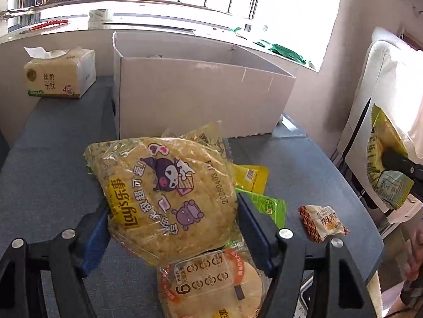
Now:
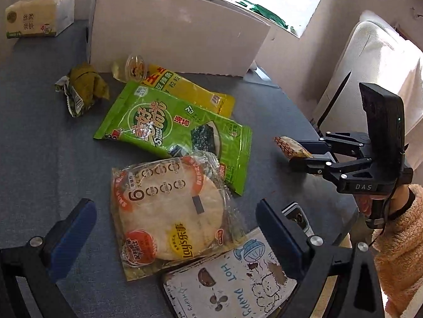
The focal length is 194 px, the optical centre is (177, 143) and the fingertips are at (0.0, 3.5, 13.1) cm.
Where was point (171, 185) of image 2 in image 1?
[215, 278]
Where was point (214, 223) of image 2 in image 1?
[253, 305]
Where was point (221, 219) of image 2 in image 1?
[259, 301]
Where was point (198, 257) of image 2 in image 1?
out of view
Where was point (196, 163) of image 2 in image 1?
[237, 255]
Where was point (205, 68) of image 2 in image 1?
[235, 131]
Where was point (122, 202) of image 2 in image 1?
[170, 295]
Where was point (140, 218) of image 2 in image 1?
[187, 308]
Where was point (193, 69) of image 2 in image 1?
[223, 134]
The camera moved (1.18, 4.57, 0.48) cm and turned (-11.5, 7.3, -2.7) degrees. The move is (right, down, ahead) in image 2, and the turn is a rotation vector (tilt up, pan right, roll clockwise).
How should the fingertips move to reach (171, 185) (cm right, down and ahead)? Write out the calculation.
In image 1: (215, 278)
Lens distortion: too large to triangulate
Depth: about 13.0 cm
Right of the camera = (x - centre x) * depth / focal length = (171 - 177) * 13.0 / 194 = -0.4 cm
Down from the camera = (y - centre y) * depth / focal length = (185 - 143) * 13.0 / 194 = 2.8 cm
Offset = (right, down, depth) - fingertips = (-0.4, 2.8, 13.0) - (0.0, 3.5, 13.1) = (-0.4, -0.7, -0.1) cm
Between the fingers? yes
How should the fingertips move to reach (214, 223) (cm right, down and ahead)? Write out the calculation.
In image 1: (253, 305)
Lens distortion: too large to triangulate
Depth: about 12.1 cm
Right of the camera: about 2.5 cm
Down from the camera: about 5.3 cm
Offset = (right, down, depth) - fingertips = (2.5, 5.3, 12.1) - (0.0, 3.5, 13.1) = (2.5, 1.8, -1.0) cm
Between the fingers? maybe
